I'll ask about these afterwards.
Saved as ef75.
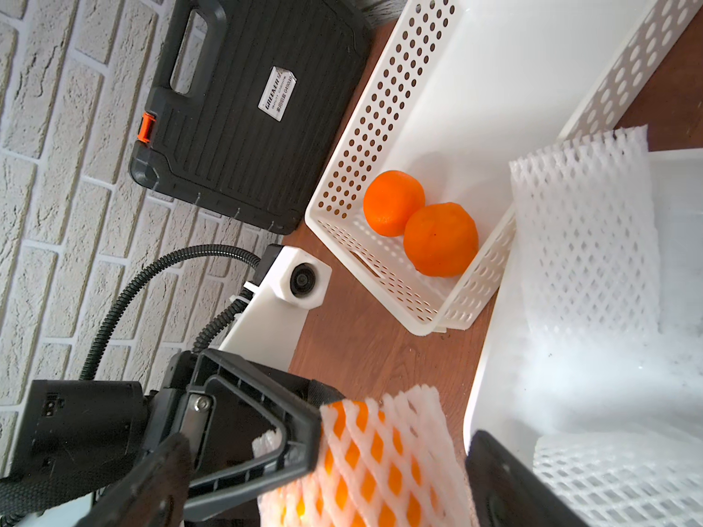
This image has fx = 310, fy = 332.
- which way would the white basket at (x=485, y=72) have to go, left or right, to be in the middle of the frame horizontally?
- left
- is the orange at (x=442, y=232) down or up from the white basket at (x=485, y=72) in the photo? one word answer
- down
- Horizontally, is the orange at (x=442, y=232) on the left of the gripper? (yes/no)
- no
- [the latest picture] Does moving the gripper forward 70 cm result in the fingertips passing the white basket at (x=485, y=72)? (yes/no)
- yes
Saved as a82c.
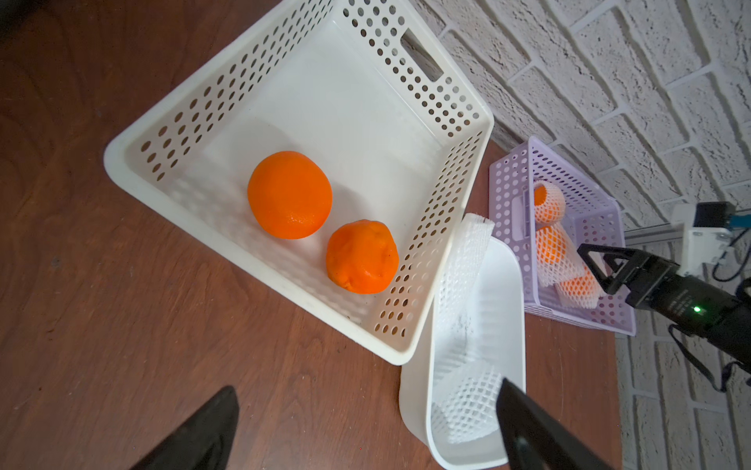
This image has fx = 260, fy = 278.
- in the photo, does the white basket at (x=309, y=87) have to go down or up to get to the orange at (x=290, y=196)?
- down
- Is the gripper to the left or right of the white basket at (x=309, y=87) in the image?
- right
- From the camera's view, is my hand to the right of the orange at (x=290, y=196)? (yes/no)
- yes
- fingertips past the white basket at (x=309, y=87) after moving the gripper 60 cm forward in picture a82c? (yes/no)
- yes
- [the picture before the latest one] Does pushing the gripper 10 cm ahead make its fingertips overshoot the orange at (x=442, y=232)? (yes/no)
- no
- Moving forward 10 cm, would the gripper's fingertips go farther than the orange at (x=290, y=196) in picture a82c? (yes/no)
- no
